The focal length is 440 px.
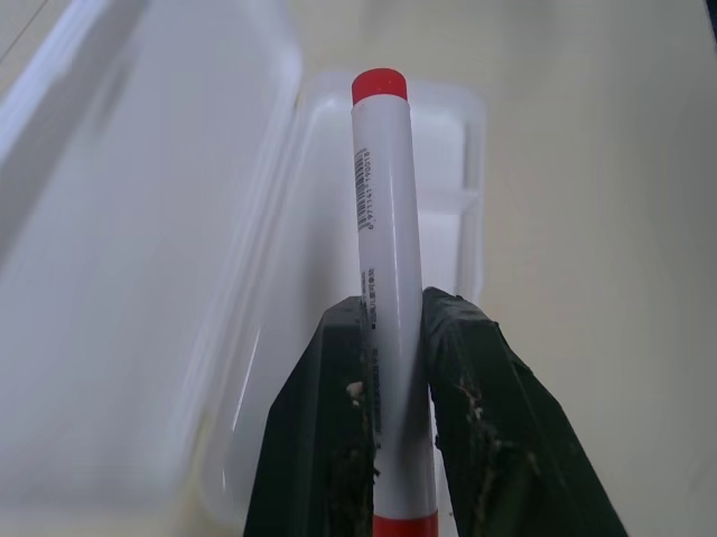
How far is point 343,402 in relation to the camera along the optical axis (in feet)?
0.21

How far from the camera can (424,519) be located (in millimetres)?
81

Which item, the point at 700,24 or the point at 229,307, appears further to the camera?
the point at 700,24

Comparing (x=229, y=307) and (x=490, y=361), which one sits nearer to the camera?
(x=490, y=361)

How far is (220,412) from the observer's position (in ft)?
0.55

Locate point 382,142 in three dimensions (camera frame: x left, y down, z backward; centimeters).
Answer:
(-0.5, -2.9, -10.1)

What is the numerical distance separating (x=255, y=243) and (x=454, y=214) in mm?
90

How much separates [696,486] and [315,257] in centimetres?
17.4

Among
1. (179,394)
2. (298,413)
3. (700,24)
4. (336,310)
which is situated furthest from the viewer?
(700,24)

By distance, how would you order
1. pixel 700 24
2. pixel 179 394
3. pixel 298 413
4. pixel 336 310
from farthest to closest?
pixel 700 24
pixel 179 394
pixel 336 310
pixel 298 413

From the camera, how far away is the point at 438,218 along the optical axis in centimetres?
20.0

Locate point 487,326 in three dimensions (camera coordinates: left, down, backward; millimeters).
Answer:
(-23, 10, -78)

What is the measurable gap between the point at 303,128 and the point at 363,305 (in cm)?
15.1

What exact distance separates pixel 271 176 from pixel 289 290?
0.192ft

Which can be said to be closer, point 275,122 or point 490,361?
point 490,361

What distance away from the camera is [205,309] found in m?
0.18

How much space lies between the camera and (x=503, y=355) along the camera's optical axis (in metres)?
0.07

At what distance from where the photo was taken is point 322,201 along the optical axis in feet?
0.67

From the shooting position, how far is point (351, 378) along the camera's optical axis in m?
0.07

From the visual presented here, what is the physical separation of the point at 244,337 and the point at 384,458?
0.11 metres

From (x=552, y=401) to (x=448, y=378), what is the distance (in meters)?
0.02

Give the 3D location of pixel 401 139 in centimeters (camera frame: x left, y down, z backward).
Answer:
(-1.0, -3.1, -10.3)

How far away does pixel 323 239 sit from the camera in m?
0.20
